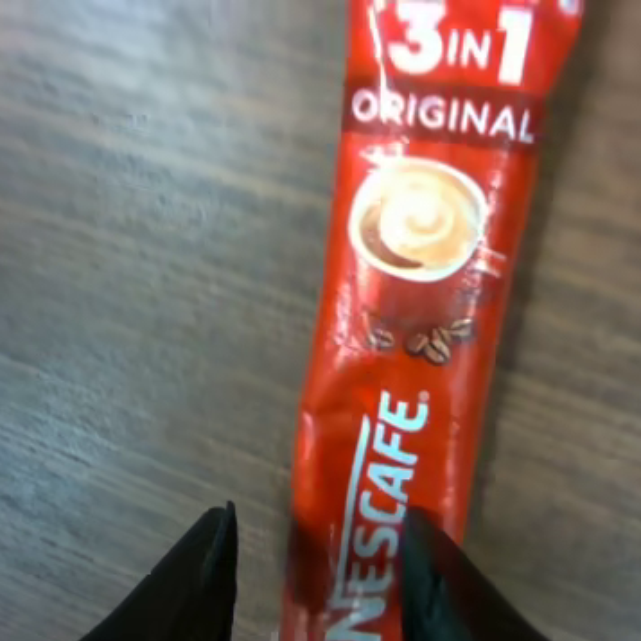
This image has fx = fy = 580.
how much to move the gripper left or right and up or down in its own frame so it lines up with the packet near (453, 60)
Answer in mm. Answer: Right: 17 millimeters; up: 71 millimeters.
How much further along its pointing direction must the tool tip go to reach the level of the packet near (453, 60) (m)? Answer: 0.009 meters.
